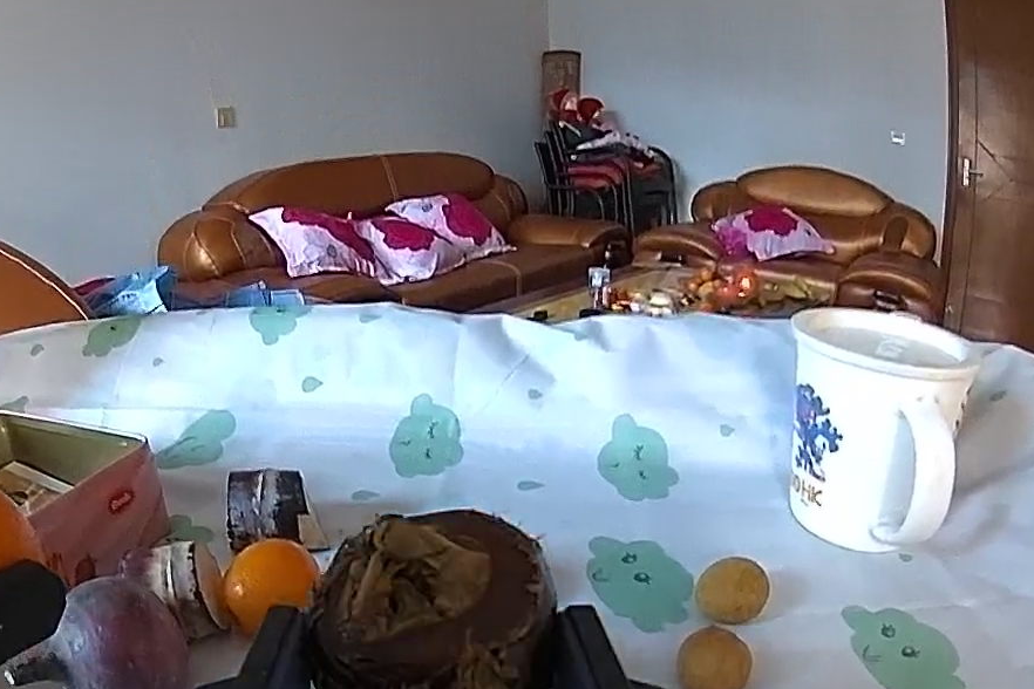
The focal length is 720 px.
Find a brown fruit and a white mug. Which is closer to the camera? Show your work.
Brown fruit: at (433, 640), depth ≈ 10.6 cm
White mug: at (876, 441), depth ≈ 27.0 cm
Compare the depths: 10.6 < 27.0
Closer to the camera: brown fruit
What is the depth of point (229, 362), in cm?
47.4
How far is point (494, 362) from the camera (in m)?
0.439
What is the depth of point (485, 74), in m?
3.896
